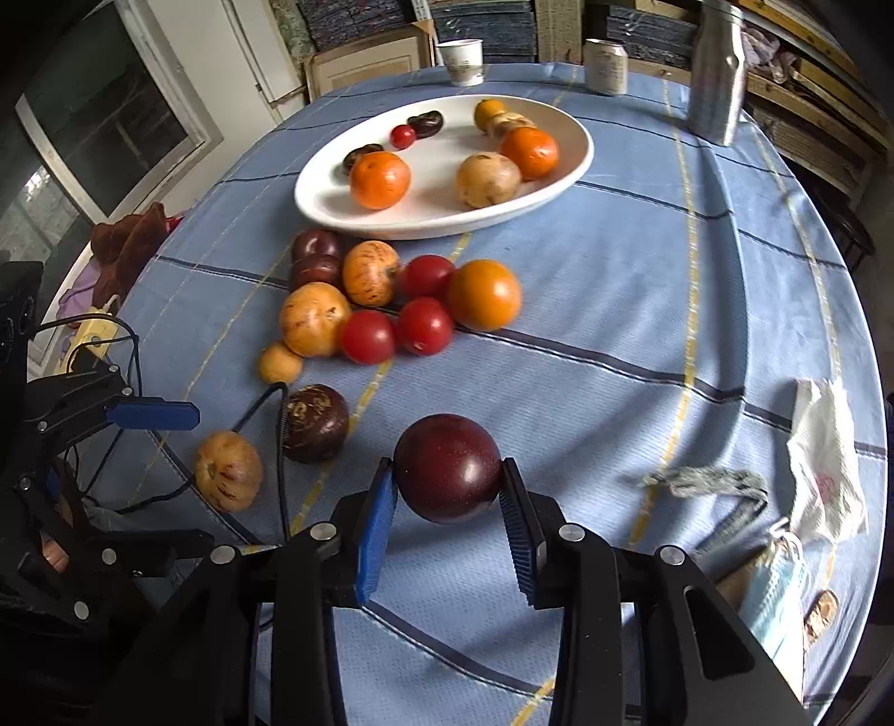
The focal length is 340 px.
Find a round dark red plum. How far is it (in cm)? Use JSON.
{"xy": [447, 467], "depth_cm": 10.4}
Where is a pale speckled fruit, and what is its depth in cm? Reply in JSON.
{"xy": [488, 180], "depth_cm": 19.6}
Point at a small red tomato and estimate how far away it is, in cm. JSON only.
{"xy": [403, 135], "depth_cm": 27.8}
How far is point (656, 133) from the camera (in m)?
0.266
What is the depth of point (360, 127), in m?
0.293
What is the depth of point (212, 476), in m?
0.148
